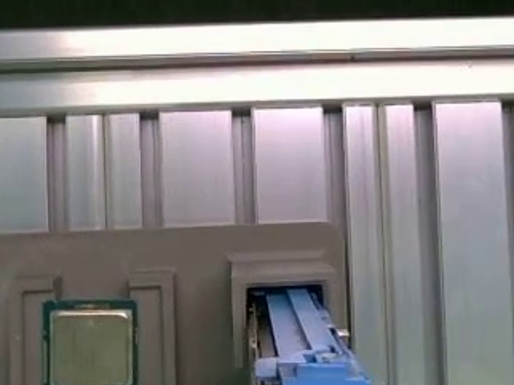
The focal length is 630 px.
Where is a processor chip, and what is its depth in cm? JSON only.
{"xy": [88, 336], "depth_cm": 24.5}
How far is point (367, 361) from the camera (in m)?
0.268
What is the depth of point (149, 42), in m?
0.271
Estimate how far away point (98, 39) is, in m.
0.270
